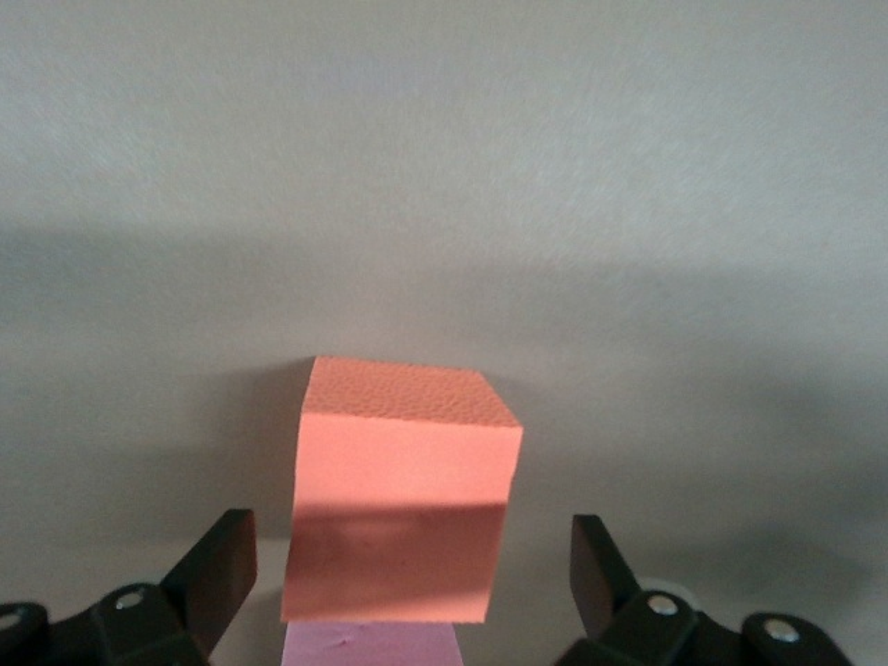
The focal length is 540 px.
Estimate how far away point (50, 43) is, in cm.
15.8
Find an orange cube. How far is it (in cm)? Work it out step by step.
Pixel: (401, 484)
Endpoints: (294, 488), (505, 508)
Size in pixels = √((505 − 294)² + (508 − 488)²) = 212 px
Real size ≈ 5.6 cm
Depth = focal length × real size / size in pixels = 540 × 5.6 / 212 = 14.3 cm
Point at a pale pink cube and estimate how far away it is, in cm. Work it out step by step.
Pixel: (371, 644)
Endpoints: (285, 643), (458, 643)
Size in pixels = 458 − 285 = 173 px
Real size ≈ 5.9 cm
Depth = focal length × real size / size in pixels = 540 × 5.9 / 173 = 18.4 cm
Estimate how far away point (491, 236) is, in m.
0.190
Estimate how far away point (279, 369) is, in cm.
18.9
